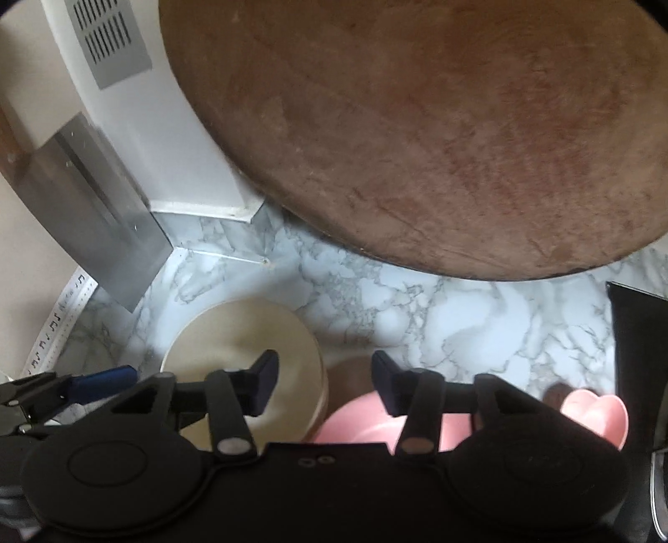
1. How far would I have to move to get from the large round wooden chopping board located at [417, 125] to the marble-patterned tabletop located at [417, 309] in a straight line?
Approx. 0.150 metres
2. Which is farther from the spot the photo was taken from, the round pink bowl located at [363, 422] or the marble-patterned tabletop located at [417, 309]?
The marble-patterned tabletop
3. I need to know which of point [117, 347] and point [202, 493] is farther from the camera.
Point [117, 347]
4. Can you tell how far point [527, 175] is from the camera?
Approx. 0.151 metres
